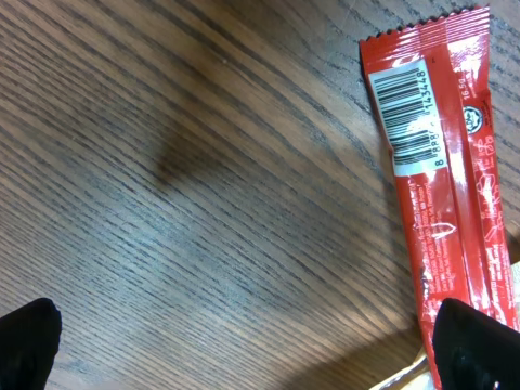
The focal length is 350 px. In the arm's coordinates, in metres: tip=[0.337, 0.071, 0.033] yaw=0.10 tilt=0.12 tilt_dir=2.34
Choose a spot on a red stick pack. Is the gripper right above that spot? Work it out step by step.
Red stick pack: at (425, 60)
Going straight down, the gripper lands at: (248, 246)
Gap right in the picture ≈ 0.051 m
Gap up in the picture ≈ 0.067 m
Picture right, in the arm's axes = (cos(yaw), sin(yaw)) = (cos(0.10), sin(0.10)) = (0.995, 0.100)
Picture up, in the arm's axes = (-sin(yaw), cos(yaw)) = (-0.100, 0.995)
Move = gap right * picture right + gap up * picture up = 0.051 * (0.995, 0.100) + 0.067 * (-0.100, 0.995) = (0.044, 0.072) m
Goal = tip + move = (0.337, 0.071) + (0.044, 0.072) = (0.381, 0.143) m
Distance to move = sqrt(0.044^2 + 0.072^2) = 0.084 m
Lined up (within 0.02 m)? 0.084 >= 0.02, so no
